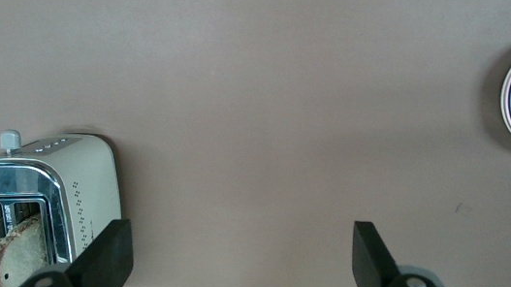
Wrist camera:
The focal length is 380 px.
**Question:** How far away is the toaster from the hand's fingertips? I need it in inches.
**Answer:** 17.3

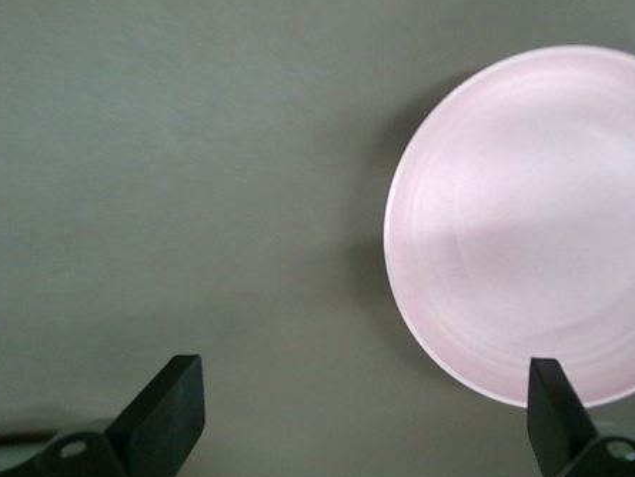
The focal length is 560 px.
**Question:** How far away is the pink plate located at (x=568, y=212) from the hand's fingertips? I need it in inches.
**Answer:** 7.8

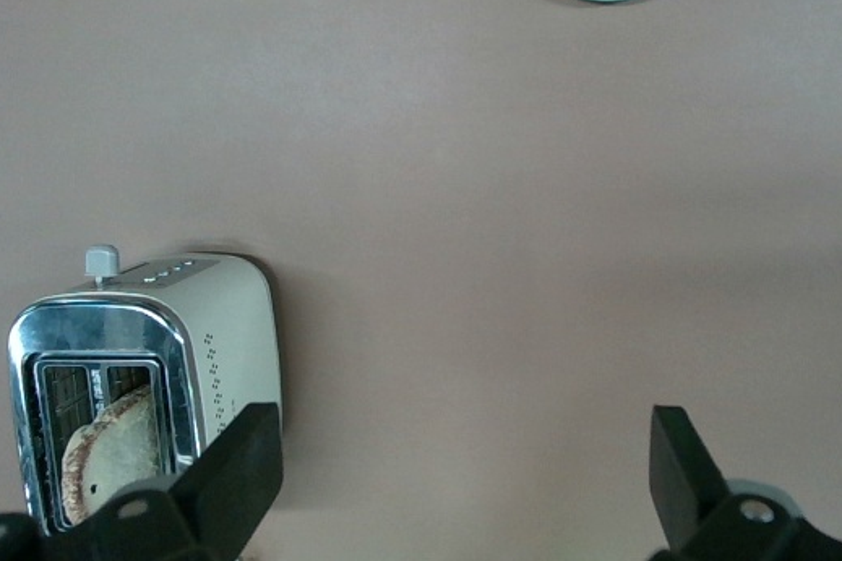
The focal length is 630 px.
**Question:** How far away is the toaster from the hand's fingertips? I need it in inches.
**Answer:** 16.8

